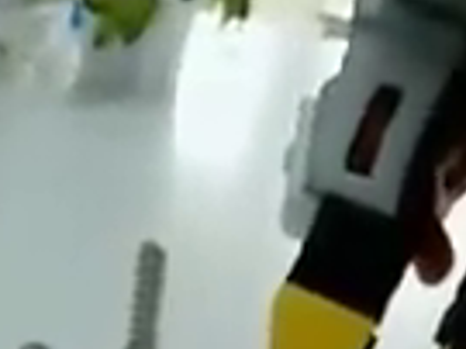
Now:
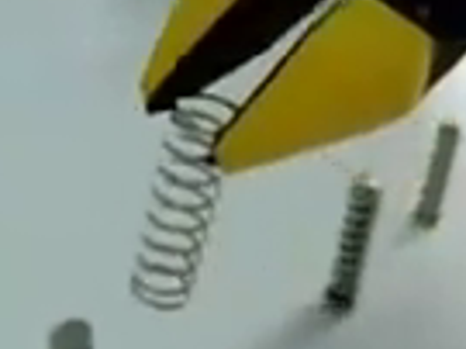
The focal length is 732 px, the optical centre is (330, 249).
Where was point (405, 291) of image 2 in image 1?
out of view
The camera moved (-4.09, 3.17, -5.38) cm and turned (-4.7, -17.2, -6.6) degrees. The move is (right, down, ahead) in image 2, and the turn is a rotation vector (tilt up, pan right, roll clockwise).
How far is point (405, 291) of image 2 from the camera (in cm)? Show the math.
Same point in image 1: out of view, so can't triangulate
Depth by eye ≈ 33.2 cm
